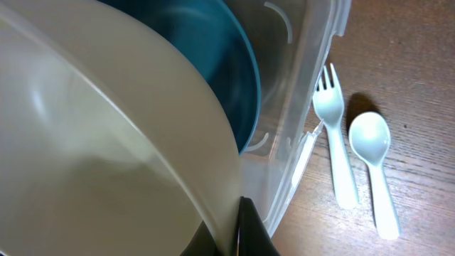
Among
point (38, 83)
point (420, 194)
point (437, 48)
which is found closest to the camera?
point (38, 83)

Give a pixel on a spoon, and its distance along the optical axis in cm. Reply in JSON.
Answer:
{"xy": [373, 156], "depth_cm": 21.6}

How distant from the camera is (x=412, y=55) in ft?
0.59

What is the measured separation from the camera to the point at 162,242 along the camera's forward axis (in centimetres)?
13.8

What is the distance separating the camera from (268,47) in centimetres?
20.6

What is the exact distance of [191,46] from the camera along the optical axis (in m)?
0.21

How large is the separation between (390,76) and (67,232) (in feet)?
0.86

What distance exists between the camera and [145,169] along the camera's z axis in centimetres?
15.1

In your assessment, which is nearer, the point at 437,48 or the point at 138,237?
the point at 138,237

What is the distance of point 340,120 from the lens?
210mm

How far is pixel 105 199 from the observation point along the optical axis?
14.9 centimetres

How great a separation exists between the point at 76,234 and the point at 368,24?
0.25 meters

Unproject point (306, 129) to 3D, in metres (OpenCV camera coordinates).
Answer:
(0.081, 0.003, 0.230)

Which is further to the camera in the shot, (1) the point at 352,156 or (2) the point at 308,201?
(2) the point at 308,201

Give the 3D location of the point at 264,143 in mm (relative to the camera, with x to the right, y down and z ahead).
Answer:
(42, 18, 249)

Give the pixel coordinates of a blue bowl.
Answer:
(227,64)

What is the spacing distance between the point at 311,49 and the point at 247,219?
170 millimetres

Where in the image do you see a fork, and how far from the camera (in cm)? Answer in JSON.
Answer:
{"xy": [334, 142], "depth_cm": 22.1}

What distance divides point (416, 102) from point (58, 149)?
0.894ft

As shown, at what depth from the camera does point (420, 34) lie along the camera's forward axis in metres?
0.17
